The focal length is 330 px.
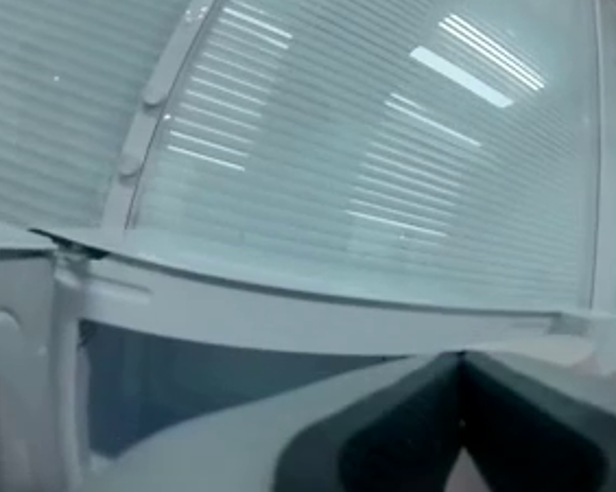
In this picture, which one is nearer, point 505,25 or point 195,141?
point 195,141

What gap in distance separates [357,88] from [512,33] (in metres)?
0.568

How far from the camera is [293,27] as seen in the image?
1.684ft

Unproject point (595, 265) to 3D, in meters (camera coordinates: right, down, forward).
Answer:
(0.911, 0.102, 0.807)

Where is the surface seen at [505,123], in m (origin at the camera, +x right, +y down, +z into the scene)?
(0.472, -0.302, 0.672)

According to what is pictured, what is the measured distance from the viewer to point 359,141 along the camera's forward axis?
0.560 m

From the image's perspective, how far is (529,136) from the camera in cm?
69.8

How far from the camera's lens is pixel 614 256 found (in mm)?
853

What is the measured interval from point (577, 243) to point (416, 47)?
0.764 metres

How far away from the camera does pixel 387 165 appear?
0.578 m

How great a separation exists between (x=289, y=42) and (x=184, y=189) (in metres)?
0.289

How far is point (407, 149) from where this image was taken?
0.589m

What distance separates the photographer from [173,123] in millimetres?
474

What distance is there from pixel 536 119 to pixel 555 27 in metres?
0.436

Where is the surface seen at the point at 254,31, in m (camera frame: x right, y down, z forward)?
(-0.109, -0.338, 0.496)

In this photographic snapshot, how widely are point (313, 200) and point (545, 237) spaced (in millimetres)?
640

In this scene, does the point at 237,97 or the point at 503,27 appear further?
the point at 503,27

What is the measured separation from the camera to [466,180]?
25.07 inches

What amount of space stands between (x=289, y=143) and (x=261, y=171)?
64 millimetres

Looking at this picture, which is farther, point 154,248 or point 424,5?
point 424,5

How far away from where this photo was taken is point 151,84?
442 mm
